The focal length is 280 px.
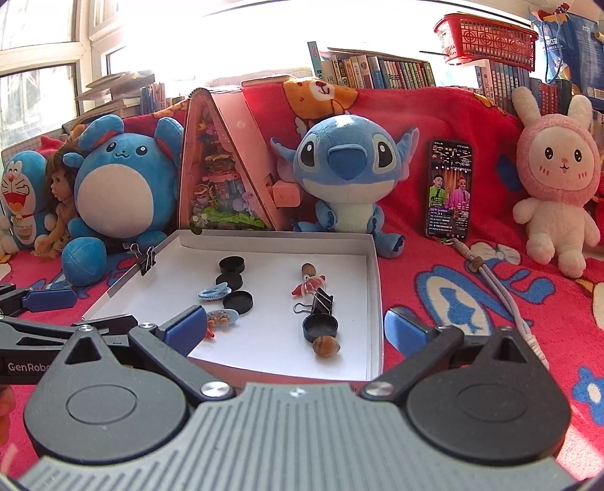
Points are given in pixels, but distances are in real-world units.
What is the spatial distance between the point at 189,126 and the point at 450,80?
458 millimetres

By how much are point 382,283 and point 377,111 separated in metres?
0.274

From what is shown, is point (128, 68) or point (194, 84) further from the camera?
point (128, 68)

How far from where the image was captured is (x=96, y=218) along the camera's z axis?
1.187 ft

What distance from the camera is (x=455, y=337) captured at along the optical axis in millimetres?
75

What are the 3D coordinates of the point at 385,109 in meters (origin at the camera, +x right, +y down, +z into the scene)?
(0.140, -0.212, 0.405)

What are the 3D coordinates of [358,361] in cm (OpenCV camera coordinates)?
(5.2, 10.5, 22.5)

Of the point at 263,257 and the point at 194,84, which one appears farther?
the point at 194,84

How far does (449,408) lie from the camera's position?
0.044 m

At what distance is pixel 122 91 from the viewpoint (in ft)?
1.538

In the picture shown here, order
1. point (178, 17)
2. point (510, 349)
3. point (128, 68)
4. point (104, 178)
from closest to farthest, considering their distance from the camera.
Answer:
1. point (510, 349)
2. point (104, 178)
3. point (178, 17)
4. point (128, 68)

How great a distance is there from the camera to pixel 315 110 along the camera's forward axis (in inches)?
16.00

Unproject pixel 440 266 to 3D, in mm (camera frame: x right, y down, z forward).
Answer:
(188, 33, 340)

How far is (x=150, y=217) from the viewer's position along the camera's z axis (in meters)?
0.394

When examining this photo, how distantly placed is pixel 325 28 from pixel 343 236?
0.491 m

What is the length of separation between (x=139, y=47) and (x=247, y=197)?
2.256ft

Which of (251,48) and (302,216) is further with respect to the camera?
(251,48)

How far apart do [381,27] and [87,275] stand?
726 mm

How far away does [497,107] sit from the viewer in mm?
339

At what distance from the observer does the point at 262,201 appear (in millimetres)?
371

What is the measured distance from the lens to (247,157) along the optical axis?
0.367 m

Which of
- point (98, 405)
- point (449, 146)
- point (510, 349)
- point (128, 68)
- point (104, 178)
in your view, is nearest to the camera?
point (98, 405)

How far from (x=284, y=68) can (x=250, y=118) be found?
262 mm
